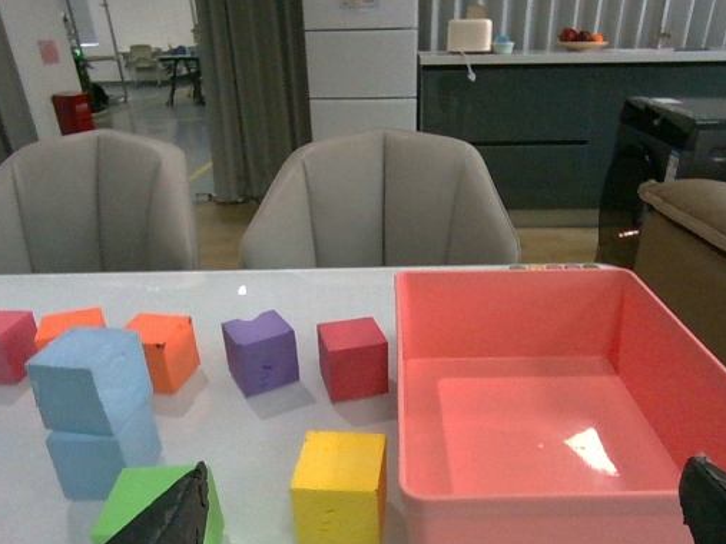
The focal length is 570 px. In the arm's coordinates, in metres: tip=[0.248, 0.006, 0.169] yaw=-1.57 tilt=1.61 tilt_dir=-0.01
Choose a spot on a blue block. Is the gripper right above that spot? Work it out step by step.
Blue block: pixel (89, 377)
Where the gripper would land: below the image
Error right in the image ≈ -0.213 m
Error up in the image ≈ 0.265 m
Image right, in the arm's axes = (cos(yaw), sin(yaw)) = (cos(-1.57), sin(-1.57)) = (0.001, -1.000)
Image up, in the arm's axes = (-sin(yaw), cos(yaw)) = (1.000, 0.001)
Move = error right * image right + error up * image up = -0.213 * (0.001, -1.000) + 0.265 * (1.000, 0.001) = (0.265, 0.213) m
New position = tip + move = (0.248, 0.006) + (0.265, 0.213) = (0.513, 0.219) m
Distance to move = sqrt(0.265^2 + 0.213^2) = 0.340 m
Lined up (within 0.02 m)? 0.340 >= 0.02, so no
